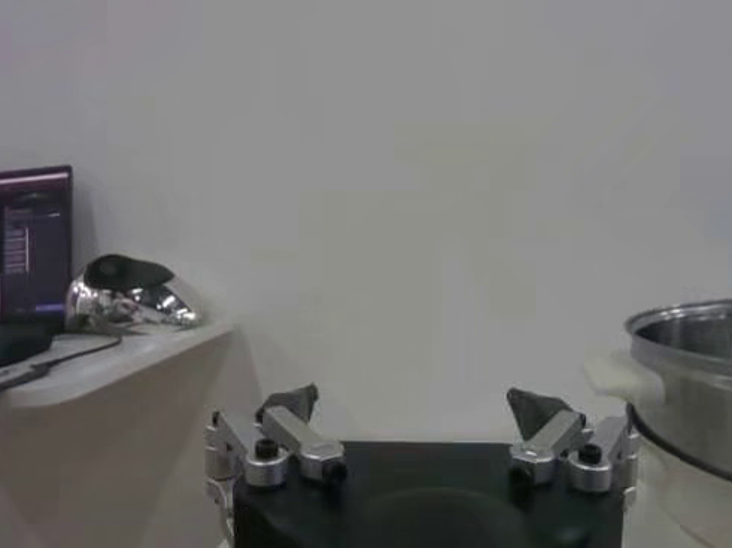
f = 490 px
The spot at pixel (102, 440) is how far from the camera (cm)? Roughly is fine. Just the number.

85

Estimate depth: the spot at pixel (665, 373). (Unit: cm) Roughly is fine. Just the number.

32

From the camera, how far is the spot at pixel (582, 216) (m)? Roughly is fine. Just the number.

0.66

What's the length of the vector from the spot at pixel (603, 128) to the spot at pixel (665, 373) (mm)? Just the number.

434

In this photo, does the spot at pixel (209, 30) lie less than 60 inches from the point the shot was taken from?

yes

